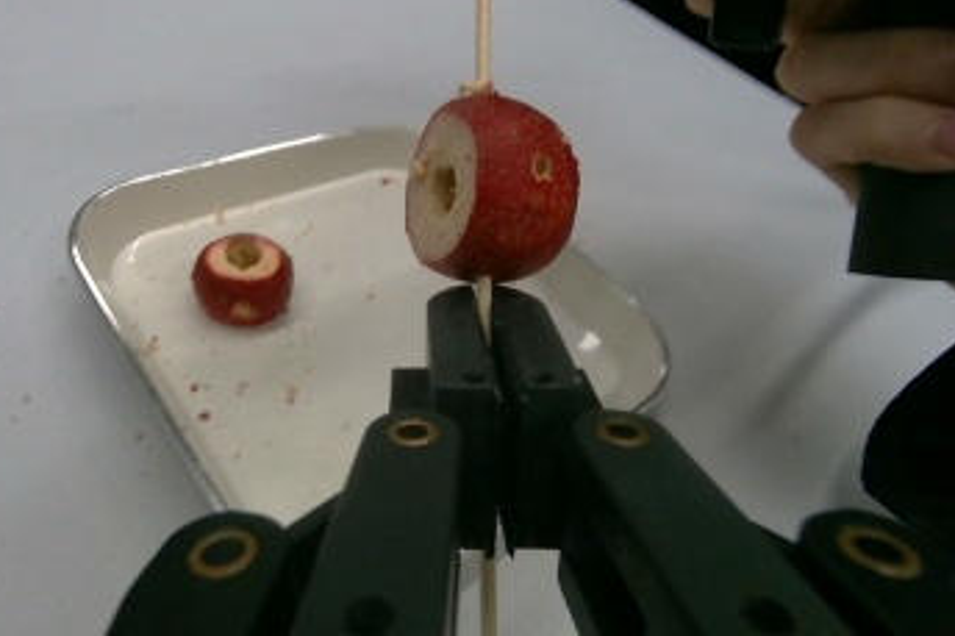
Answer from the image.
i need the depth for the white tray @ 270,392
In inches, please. 6.7 in from the camera.
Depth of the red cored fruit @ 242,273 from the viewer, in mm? 174 mm or so.
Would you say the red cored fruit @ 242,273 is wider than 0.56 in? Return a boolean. True
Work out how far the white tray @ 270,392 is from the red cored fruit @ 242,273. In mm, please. 35 mm or so.
